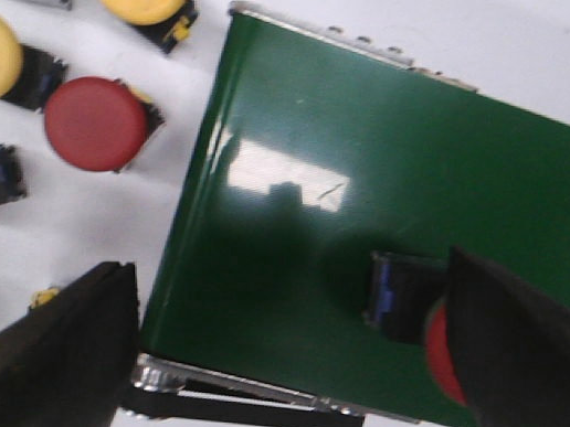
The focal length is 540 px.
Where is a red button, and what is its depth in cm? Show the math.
Pixel: (95, 117)
Opposite edges: (44, 124), (146, 124)
Size in the image = 146 − 44 = 102 px
Physical size ≈ 3.8 cm
Depth = focal length × physical size / size in the image = 540 × 3.8 / 102 = 20.1 cm
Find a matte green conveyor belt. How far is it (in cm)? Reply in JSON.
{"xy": [338, 155], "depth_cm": 23.3}
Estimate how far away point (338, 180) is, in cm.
23.3
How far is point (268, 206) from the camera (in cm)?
22.9
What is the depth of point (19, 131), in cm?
28.1
